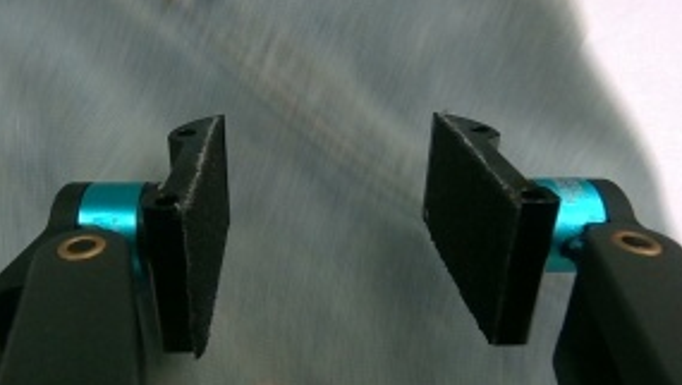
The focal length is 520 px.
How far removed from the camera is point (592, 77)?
213 mm

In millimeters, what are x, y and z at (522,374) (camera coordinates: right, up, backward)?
(51, -51, -153)

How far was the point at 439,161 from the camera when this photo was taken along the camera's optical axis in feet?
0.389

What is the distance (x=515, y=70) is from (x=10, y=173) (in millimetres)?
195

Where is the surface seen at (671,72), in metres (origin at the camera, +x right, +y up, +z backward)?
(0.128, 0.047, -0.216)

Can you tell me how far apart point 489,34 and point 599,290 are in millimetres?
171

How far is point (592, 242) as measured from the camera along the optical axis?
7.9 cm

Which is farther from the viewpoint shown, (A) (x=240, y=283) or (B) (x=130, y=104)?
(B) (x=130, y=104)

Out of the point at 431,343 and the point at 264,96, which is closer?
the point at 431,343

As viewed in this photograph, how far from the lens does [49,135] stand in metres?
0.184

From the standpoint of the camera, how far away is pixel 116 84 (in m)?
0.198

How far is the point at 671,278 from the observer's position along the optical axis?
7.3 cm

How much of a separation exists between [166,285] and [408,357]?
0.302ft

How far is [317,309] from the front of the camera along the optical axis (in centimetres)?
15.9

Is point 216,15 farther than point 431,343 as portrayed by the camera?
Yes

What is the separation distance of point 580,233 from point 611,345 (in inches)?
0.90

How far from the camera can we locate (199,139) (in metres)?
0.101

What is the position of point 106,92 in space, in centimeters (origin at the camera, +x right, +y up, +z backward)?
(-9.3, 4.0, -19.6)

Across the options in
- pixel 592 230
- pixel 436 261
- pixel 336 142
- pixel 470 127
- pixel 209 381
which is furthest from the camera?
pixel 336 142

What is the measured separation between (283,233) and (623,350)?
118 mm

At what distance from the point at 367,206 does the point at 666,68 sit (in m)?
0.136

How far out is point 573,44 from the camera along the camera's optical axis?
0.222 m

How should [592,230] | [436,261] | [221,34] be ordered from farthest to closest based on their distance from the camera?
[221,34], [436,261], [592,230]
